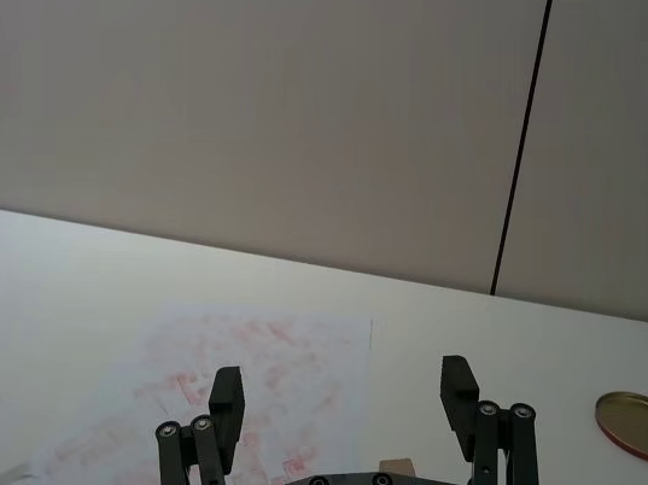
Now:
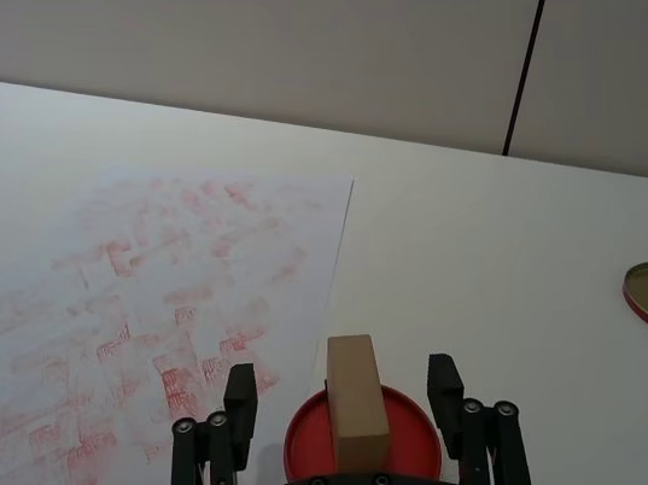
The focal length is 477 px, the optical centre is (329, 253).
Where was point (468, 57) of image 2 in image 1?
[461, 220]
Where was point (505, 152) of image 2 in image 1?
[492, 292]
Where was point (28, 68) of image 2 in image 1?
[88, 210]
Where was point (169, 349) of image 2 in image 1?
[242, 469]
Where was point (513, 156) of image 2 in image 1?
[499, 295]
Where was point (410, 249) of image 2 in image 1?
[425, 381]
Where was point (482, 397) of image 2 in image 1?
out of view
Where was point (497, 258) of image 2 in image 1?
[495, 389]
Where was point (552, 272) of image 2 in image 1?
[539, 401]
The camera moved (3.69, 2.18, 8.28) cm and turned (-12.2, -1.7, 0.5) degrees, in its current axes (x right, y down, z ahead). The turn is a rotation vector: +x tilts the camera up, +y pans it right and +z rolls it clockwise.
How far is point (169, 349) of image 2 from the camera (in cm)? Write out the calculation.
Match in image 1: (242, 469)
Lens distortion: small
Without the rotation = (242, 469) rotated by (12.2, 1.7, -0.5) degrees = (263, 356)
Disparity in x = 263 - 169 = 94 px
Pixels from centre = 263 - 329 = -66 px
Depth = (focal length * move right - pixels from centre * move ahead) / disparity = (477 * 3.69 - (-66) * 8.28) / 94 = (1760.13 - (-546.48)) / 94 = 2306.61 / 94 = 24.5 cm
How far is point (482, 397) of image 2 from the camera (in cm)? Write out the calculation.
Match in image 1: out of view, so can't triangulate
Depth by eye ≈ 21.8 cm
